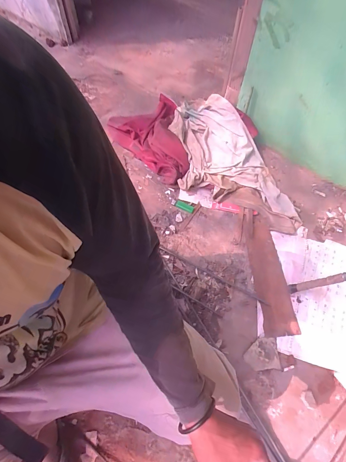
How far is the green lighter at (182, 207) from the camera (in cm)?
92.6
